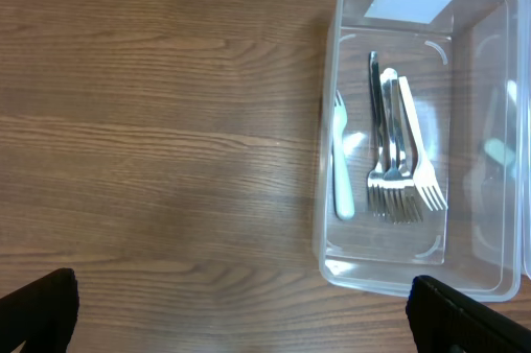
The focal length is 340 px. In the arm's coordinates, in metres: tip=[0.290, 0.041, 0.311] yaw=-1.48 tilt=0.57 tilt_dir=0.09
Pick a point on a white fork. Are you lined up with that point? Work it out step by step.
White fork: at (428, 189)
Spot straight below the gripper: (242, 223)
Offset right in the picture ≈ 0.223 m
Offset up in the picture ≈ 0.043 m
Picture right, in the arm's axes = (cos(yaw), sin(yaw)) = (cos(-1.48), sin(-1.48)) = (0.091, -0.996)
Picture up, in the arm's axes = (-sin(yaw), cos(yaw)) = (0.996, 0.091)
Move = offset right * picture right + offset up * picture up = 0.223 * (0.091, -0.996) + 0.043 * (0.996, 0.091) = (0.063, -0.218) m
Goal = tip + move = (0.290, 0.041) + (0.063, -0.218) = (0.353, -0.177) m
Length of the move = sqrt(0.063^2 + (-0.218)^2) = 0.227 m
Lined up (within 0.02 m)? 0.227 >= 0.02, so no
